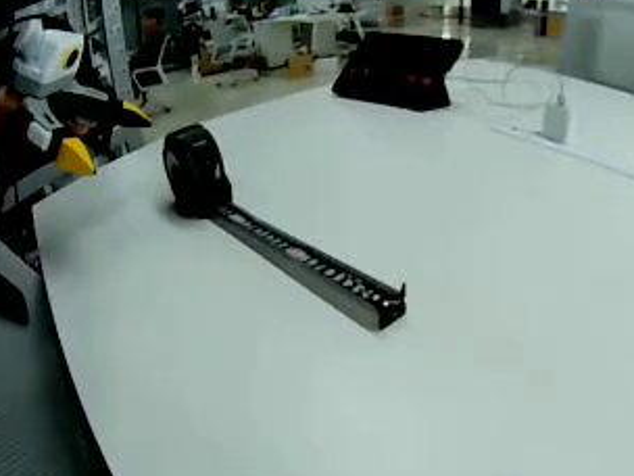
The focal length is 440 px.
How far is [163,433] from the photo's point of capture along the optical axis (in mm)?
226

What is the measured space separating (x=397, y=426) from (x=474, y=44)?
5175 mm

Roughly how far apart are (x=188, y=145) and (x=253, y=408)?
11.02 inches

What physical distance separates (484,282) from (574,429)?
5.16 inches

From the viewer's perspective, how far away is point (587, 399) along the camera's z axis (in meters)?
0.197

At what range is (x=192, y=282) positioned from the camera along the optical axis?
0.347 metres

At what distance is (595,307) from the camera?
0.256 m

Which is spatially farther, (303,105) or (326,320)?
(303,105)

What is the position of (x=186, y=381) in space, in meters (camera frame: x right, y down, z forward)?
(-0.084, 0.084, 0.258)

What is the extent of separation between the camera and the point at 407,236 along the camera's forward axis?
357mm

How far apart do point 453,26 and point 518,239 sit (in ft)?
18.210

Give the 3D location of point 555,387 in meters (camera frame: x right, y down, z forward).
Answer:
(0.131, 0.082, 0.209)

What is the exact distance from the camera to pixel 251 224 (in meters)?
0.396

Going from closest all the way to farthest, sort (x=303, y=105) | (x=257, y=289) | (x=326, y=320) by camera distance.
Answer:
(x=326, y=320), (x=257, y=289), (x=303, y=105)

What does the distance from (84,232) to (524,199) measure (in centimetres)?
48.2

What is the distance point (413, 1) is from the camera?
5.315 m

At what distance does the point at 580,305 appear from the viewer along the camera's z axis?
0.260m

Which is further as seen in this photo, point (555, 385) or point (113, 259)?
point (113, 259)

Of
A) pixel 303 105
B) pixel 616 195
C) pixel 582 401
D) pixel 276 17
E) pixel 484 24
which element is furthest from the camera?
pixel 484 24

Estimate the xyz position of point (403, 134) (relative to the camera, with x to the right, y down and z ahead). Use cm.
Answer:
(11.0, -13.9, 57.2)

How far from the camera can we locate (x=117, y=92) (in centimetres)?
106.2

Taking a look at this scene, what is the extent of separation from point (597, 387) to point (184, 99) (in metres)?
4.182

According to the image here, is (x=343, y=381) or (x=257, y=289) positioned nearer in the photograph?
(x=343, y=381)
